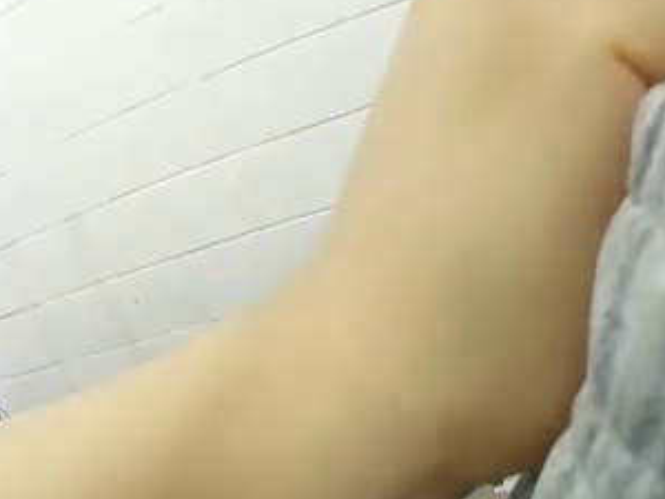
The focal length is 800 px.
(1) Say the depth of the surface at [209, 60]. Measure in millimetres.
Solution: Its depth is about 1882mm.
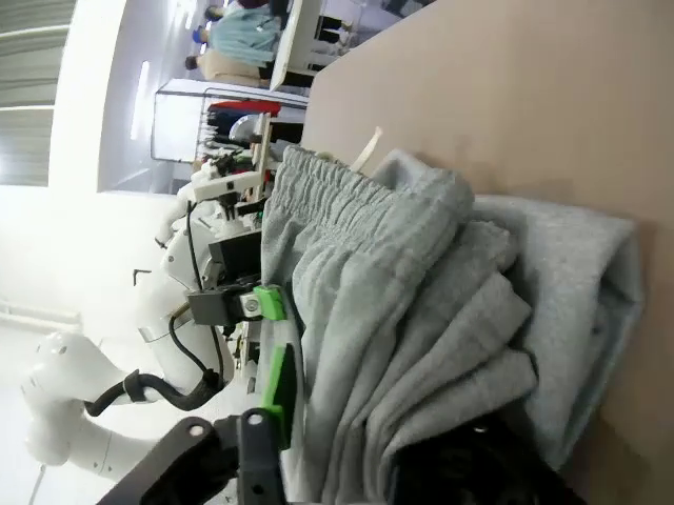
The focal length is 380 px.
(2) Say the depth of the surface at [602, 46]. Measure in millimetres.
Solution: Its depth is about 100mm.
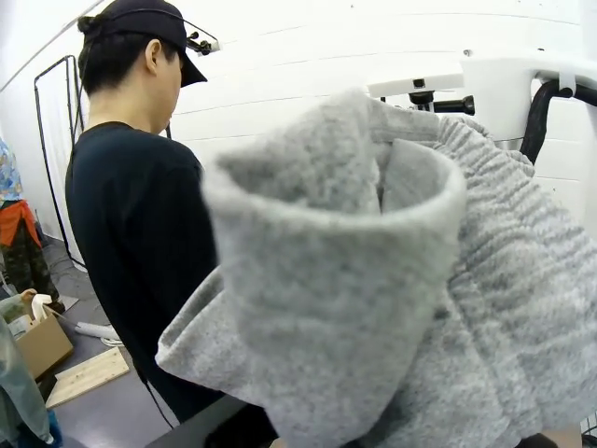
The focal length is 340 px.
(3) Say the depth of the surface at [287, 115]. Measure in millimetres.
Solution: Its depth is about 1842mm.
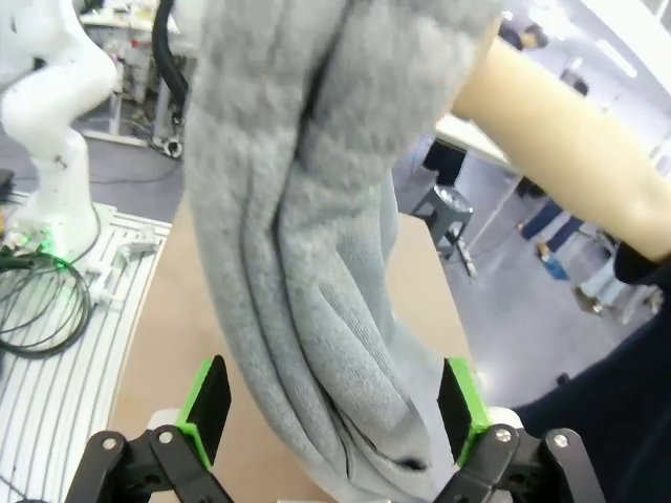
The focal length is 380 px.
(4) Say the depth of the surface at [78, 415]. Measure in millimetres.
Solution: Its depth is about 479mm.
